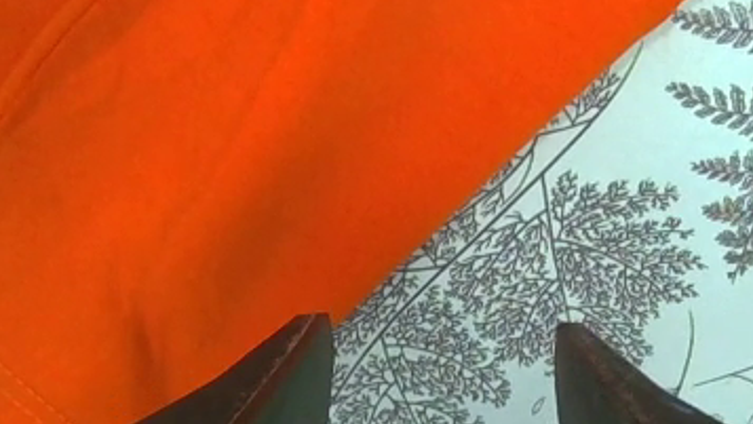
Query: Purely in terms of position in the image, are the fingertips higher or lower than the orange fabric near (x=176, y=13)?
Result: Lower.
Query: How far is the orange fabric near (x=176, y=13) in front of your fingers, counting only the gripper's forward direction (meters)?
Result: 0.082 meters.
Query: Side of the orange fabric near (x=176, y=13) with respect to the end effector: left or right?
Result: Left.
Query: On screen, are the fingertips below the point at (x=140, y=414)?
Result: No.
